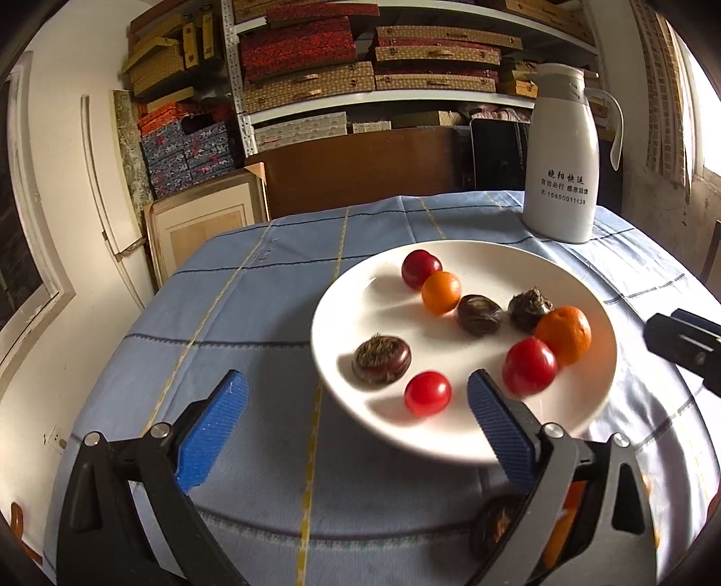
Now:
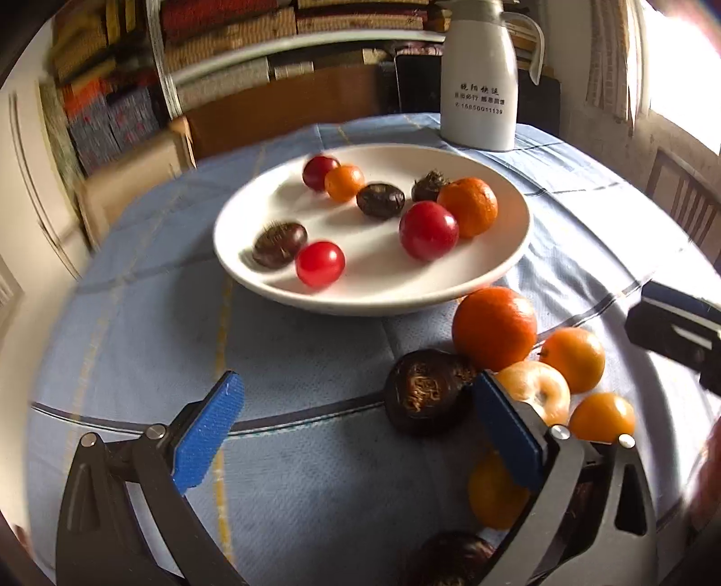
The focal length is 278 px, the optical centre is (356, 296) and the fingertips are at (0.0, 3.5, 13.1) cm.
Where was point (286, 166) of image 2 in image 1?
[382, 254]
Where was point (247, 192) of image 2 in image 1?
[342, 282]
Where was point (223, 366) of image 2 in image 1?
[313, 477]
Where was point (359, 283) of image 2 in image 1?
[458, 414]
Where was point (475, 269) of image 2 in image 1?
[567, 408]
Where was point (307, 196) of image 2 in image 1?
[403, 295]
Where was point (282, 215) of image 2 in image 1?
[379, 317]
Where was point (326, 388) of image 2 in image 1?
[416, 513]
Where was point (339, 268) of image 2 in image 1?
[446, 401]
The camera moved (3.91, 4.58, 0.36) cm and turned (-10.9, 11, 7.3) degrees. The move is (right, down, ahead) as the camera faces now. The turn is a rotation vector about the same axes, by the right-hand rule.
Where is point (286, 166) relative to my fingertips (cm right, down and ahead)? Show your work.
In image 1: (382, 254)
Lens distortion: too large to triangulate
Depth ≈ 27.6 cm
Right of the camera ≈ -7.7 cm
Down from the camera ≈ -14.4 cm
Offset = (right, down, depth) − fingertips = (-7.7, -14.4, 27.6) − (0.0, 3.5, 13.1) = (-7.7, -17.9, 14.5) cm
Would the fingertips close on that exact spot? no
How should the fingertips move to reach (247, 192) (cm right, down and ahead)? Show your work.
In image 1: (342, 282)
Lens distortion: too large to triangulate
Depth ≈ 24.0 cm
Right of the camera ≈ -10.6 cm
Down from the camera ≈ -10.0 cm
Offset = (right, down, depth) − fingertips = (-10.6, -10.0, 24.0) − (0.0, 3.5, 13.1) = (-10.6, -13.5, 10.9) cm
Would the fingertips close on that exact spot? no
